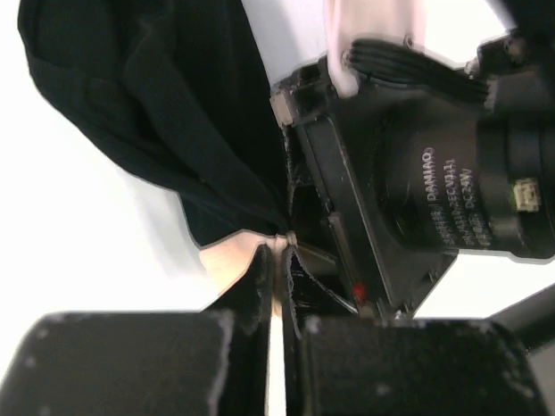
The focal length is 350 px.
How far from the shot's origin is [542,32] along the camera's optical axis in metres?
0.085

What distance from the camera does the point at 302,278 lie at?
10.2 centimetres

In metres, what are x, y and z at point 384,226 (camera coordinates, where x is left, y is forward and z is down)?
(-0.035, 0.117, 0.006)

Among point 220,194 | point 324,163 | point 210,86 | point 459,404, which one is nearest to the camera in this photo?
point 459,404

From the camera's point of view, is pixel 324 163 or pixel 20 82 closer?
pixel 324 163

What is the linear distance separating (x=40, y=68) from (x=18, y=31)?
0.039 m

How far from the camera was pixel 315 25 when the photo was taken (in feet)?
0.674

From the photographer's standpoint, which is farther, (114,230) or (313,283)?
(114,230)

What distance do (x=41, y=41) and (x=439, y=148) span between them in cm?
18.6

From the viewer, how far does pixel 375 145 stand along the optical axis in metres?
0.111

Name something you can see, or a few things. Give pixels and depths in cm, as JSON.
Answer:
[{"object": "black cloth", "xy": [163, 126], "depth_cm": 16.2}]

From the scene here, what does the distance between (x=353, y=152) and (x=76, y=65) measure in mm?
145

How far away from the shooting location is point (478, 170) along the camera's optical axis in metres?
0.091

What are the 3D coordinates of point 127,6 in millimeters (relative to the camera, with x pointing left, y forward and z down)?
(75, 173, -101)

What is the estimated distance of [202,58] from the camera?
7.25 inches

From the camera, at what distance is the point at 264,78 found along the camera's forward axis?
20.1 cm

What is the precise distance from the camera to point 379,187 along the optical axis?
0.114 m

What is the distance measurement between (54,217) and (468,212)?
20.5cm
